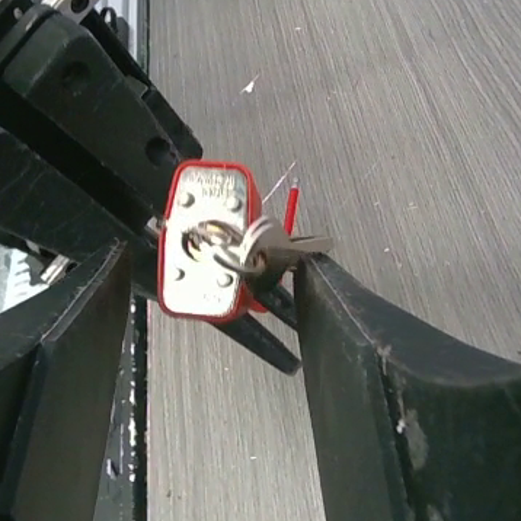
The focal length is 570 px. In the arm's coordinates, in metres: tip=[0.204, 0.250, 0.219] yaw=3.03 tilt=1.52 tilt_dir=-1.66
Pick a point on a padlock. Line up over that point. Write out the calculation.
Padlock: pixel (213, 192)
Going straight down, the gripper lands at: (253, 302)
Error right in the picture ~ 0.013 m, ignoring height (the point only appears left of the landing spot because of the viewpoint)
Error up in the picture ~ -0.004 m
Picture right, in the arm's axes = (cos(yaw), sin(yaw)) = (cos(3.03), sin(3.03)) = (-0.994, 0.111)
Picture up, in the arm's axes = (-sin(yaw), cos(yaw)) = (-0.111, -0.994)
Move = error right * picture right + error up * picture up = 0.013 * (-0.994, 0.111) + (-0.004) * (-0.111, -0.994) = (-0.012, 0.005) m
New position = tip + move = (0.204, 0.250) + (-0.012, 0.005) = (0.192, 0.255) m
Length of the move = sqrt((-0.012)**2 + 0.005**2) = 0.013 m
Lined up to begin with (within 0.02 m)? 0.013 < 0.02, so yes
